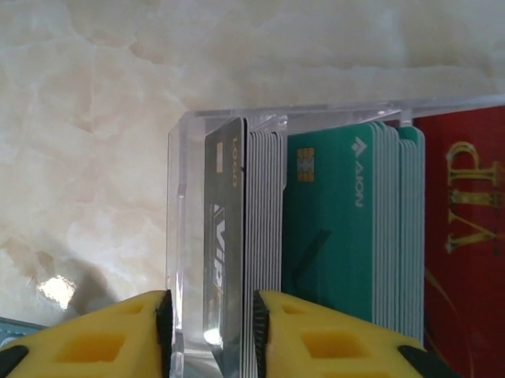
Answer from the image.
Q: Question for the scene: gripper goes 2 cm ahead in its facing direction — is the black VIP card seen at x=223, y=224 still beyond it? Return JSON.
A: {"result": true}
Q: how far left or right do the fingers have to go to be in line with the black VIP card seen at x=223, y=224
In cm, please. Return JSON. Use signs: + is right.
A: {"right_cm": 0.4}
